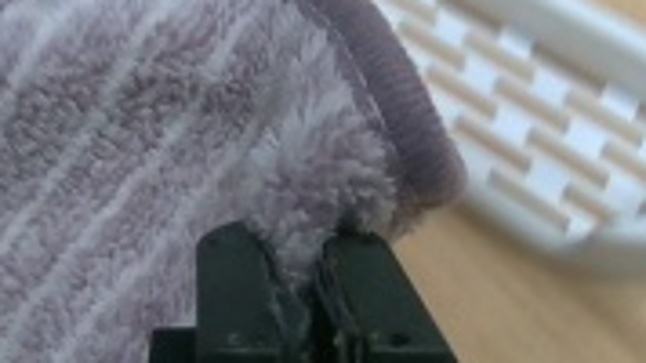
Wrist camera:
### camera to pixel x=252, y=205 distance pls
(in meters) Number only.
0.107

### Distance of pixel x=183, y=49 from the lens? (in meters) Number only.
0.122

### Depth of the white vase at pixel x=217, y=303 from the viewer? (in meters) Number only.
No white vase visible

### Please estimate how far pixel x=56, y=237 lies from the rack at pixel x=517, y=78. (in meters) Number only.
0.135

